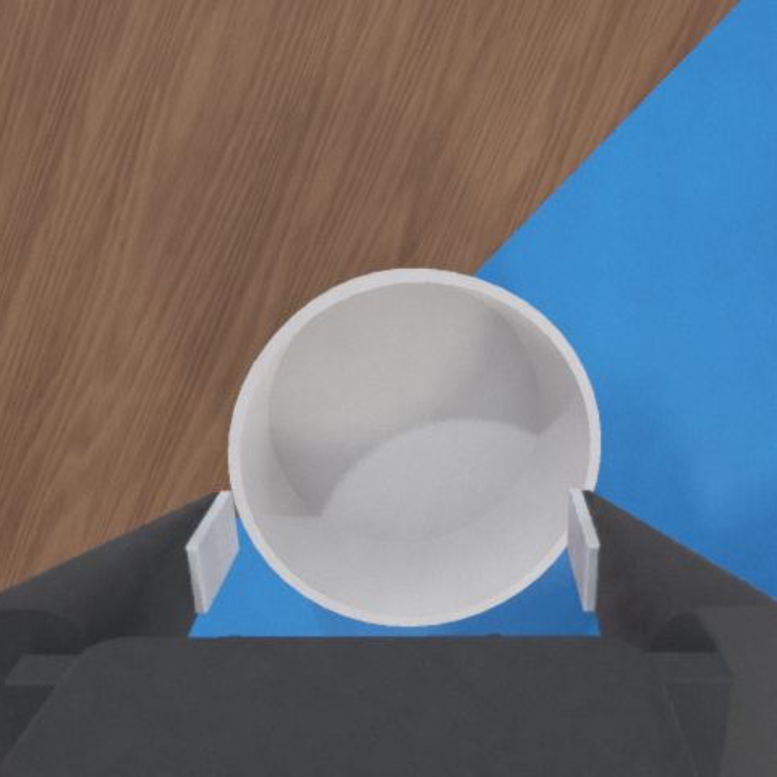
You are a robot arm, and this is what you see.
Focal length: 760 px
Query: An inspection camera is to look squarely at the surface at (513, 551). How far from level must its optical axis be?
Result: 4°.
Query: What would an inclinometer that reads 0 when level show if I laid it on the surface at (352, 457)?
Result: 0°.
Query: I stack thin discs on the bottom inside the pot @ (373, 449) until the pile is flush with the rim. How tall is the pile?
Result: 53 millimetres.
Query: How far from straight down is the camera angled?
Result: 14°.
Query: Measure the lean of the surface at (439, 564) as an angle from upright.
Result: 6°.
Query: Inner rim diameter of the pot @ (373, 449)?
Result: 121 millimetres.
